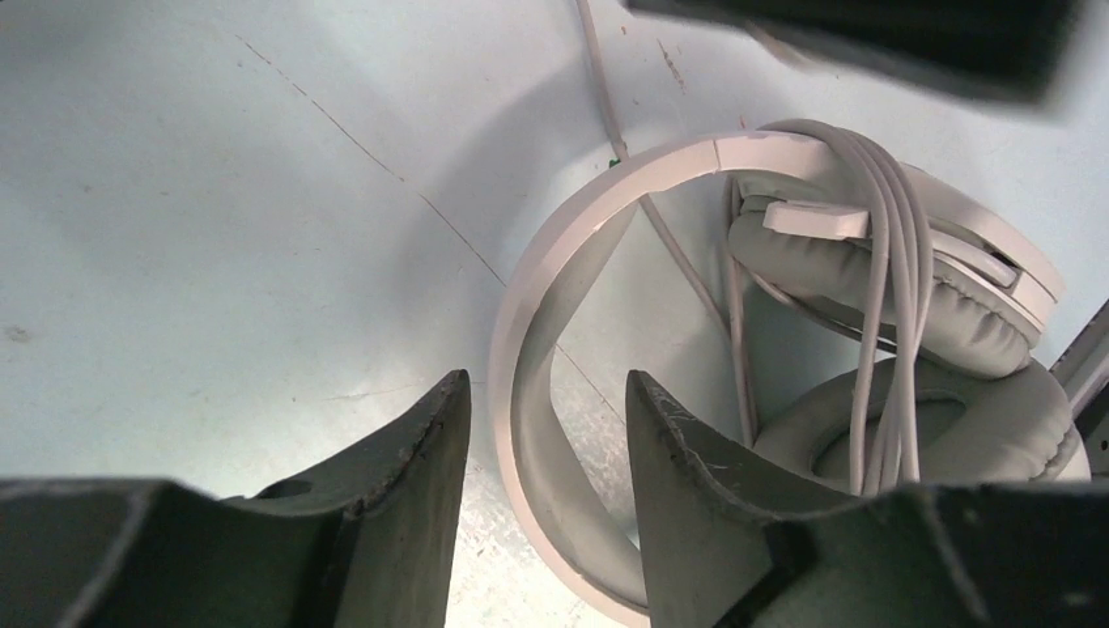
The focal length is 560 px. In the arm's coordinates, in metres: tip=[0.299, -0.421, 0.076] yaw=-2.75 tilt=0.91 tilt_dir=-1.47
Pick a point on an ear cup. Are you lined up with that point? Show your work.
Ear cup: pixel (995, 424)
Spot straight below the gripper: (526, 372)
Error right in the image ≈ 0.146 m
Error up in the image ≈ -0.019 m
Image right, in the arm's axes = (cos(yaw), sin(yaw)) = (cos(-2.75), sin(-2.75)) = (-0.924, -0.382)
Image up, in the arm's axes = (-sin(yaw), cos(yaw)) = (0.382, -0.924)
Move = error right * image right + error up * image up = 0.146 * (-0.924, -0.382) + (-0.019) * (0.382, -0.924) = (-0.142, -0.038) m
New position = tip + move = (0.299, -0.421) + (-0.142, -0.038) = (0.157, -0.459) m
Distance to move = sqrt((-0.142)^2 + (-0.038)^2) = 0.147 m
Lined up (within 0.02 m)? 0.147 >= 0.02, so no
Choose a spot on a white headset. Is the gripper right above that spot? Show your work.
White headset: pixel (976, 288)
Spot straight below the gripper: (526, 372)
Error right in the image ≈ 0.124 m
Error up in the image ≈ 0.025 m
Image right, in the arm's axes = (cos(yaw), sin(yaw)) = (cos(-2.75), sin(-2.75)) = (-0.924, -0.382)
Image up, in the arm's axes = (-sin(yaw), cos(yaw)) = (0.382, -0.924)
Move = error right * image right + error up * image up = 0.124 * (-0.924, -0.382) + 0.025 * (0.382, -0.924) = (-0.105, -0.070) m
New position = tip + move = (0.299, -0.421) + (-0.105, -0.070) = (0.194, -0.491) m
Distance to move = sqrt((-0.105)^2 + (-0.070)^2) = 0.126 m
Lined up (within 0.02 m)? 0.126 >= 0.02, so no
